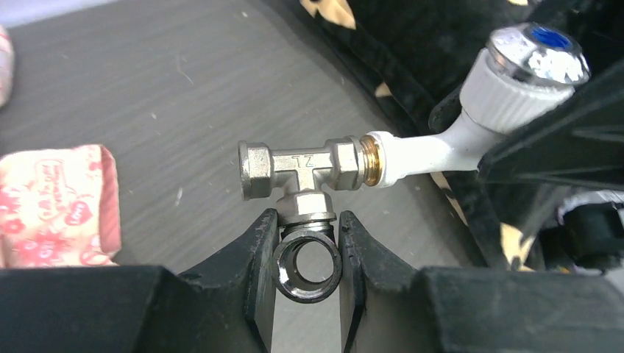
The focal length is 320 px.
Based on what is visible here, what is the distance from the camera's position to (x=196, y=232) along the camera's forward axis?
39.2cm

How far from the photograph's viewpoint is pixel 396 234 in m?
0.48

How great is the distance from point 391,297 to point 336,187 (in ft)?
0.32

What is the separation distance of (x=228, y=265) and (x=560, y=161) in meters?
0.14

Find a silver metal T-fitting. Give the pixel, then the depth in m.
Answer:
(298, 162), 0.135 m

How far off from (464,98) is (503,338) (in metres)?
0.13

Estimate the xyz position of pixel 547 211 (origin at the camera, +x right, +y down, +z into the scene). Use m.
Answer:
(0.335, 0.047, 0.447)

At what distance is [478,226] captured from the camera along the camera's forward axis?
17.49 inches

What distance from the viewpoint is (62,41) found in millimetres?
438

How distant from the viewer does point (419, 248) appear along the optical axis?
0.48 meters

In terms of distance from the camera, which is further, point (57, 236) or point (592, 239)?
point (592, 239)

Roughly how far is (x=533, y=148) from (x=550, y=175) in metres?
0.02

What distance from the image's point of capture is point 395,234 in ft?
1.56

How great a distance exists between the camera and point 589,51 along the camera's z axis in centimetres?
15.7

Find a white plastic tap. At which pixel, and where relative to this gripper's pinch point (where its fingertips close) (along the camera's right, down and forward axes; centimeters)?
(433,148), offset (6.2, -3.3, 0.7)

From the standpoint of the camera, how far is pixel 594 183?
0.458 feet

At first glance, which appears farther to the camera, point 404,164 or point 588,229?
point 588,229

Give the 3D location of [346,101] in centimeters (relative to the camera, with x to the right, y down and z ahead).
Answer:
(6.1, -13.5, 55.4)

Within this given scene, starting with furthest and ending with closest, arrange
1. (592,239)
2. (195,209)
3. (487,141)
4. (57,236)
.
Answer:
(592,239)
(195,209)
(57,236)
(487,141)
